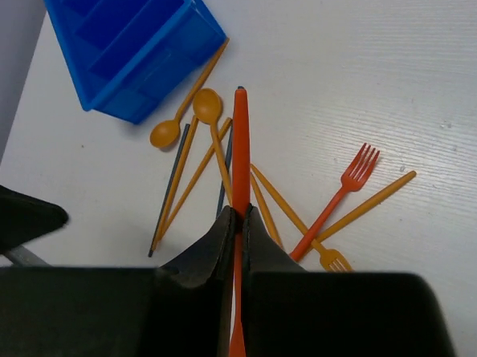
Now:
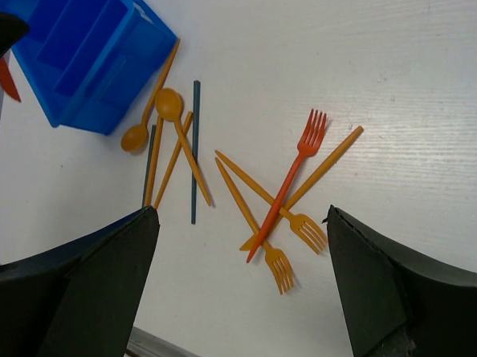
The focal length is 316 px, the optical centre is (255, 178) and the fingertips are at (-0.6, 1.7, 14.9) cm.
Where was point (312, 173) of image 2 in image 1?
[352, 209]
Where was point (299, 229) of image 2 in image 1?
[329, 264]
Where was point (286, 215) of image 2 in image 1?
[317, 247]
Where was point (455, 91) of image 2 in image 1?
out of view
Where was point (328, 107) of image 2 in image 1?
[380, 142]
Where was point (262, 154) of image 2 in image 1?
[301, 178]
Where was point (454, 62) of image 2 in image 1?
out of view
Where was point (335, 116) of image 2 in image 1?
[387, 154]
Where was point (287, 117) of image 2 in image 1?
[334, 145]
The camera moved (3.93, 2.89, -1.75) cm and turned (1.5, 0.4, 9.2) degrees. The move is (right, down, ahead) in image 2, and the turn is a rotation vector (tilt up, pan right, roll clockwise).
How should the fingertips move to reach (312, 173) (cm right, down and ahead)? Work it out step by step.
Same point in image 1: (352, 209)
Lens distortion: small
Corrected for the turn = (352, 209) rotated by (-1.5, -0.4, -9.2) degrees = (354, 202)
Parallax in x = 354 − 312 = 42 px
Pixels from centre = 354 − 255 = 99 px
Depth = (focal length × move right − pixels from centre × move ahead) / parallax = (316 × 3.93 − 99 × (-1.75)) / 42 = (1241.88 − (-173.25)) / 42 = 1415.13 / 42 = 33.7 cm
Right of the camera = (x − centre x) × depth / focal length = (312 − 255) × 33.7 / 316 = 6.1 cm
Down from the camera = (y − centre y) × depth / focal length = (173 − 178) × 33.7 / 316 = -0.5 cm
From the fingertips = (right, down, depth) − fingertips = (6.1, -0.5, 33.7) − (-0.6, 1.7, 14.9) = (6.7, -2.2, 18.8) cm
If I closed now, would that point be between the fingertips? no
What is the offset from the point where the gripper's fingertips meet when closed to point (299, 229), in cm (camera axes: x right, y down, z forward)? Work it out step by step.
Same point in image 1: (329, 264)
Lens distortion: small
Corrected for the turn = (329, 264) rotated by (-1.5, -0.4, -9.2) degrees = (341, 260)
Parallax in x = 341 − 299 = 42 px
Pixels from centre = 341 − 255 = 86 px
Depth = (focal length × move right − pixels from centre × move ahead) / parallax = (316 × 3.93 − 86 × (-1.75)) / 42 = (1241.88 − (-150.5)) / 42 = 1392.38 / 42 = 33.2 cm
Right of the camera = (x − centre x) × depth / focal length = (299 − 255) × 33.2 / 316 = 4.6 cm
Down from the camera = (y − centre y) × depth / focal length = (229 − 178) × 33.2 / 316 = 5.4 cm
From the fingertips = (right, down, depth) − fingertips = (4.6, 5.4, 33.2) − (-0.6, 1.7, 14.9) = (5.2, 3.7, 18.3) cm
If I closed now, would that point be between the fingertips? no
